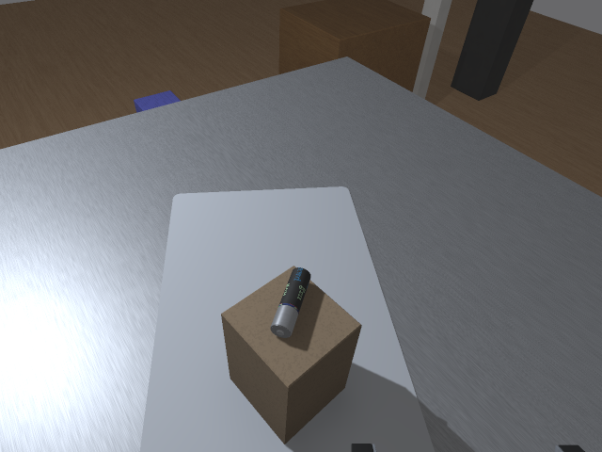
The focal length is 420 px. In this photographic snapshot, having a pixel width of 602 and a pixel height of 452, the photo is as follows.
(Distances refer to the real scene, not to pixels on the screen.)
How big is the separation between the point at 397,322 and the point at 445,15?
7.466ft

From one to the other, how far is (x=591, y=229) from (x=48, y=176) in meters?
0.674

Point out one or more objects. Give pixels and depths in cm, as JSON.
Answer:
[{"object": "box", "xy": [292, 362], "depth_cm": 26.4}, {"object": "battery", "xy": [291, 303], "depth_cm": 27.8}]

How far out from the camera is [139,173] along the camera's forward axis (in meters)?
0.546

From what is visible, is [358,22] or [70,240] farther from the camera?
[358,22]

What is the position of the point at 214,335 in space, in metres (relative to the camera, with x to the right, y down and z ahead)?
(-0.078, 0.099, 0.382)

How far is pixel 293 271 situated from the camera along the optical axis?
0.985 ft

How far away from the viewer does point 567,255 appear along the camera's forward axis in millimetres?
479

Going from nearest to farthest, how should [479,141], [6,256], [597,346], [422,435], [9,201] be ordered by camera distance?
[422,435]
[597,346]
[6,256]
[9,201]
[479,141]

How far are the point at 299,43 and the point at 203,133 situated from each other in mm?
1553

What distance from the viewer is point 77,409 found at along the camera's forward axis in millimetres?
331

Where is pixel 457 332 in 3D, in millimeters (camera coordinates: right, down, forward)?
(148, 101, 399)

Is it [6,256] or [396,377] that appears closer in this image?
[396,377]

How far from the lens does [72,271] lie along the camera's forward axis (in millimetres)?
427

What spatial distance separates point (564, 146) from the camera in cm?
243.4

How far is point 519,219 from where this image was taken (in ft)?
1.701

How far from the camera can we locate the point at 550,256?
0.476 meters

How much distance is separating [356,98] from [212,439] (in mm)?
577
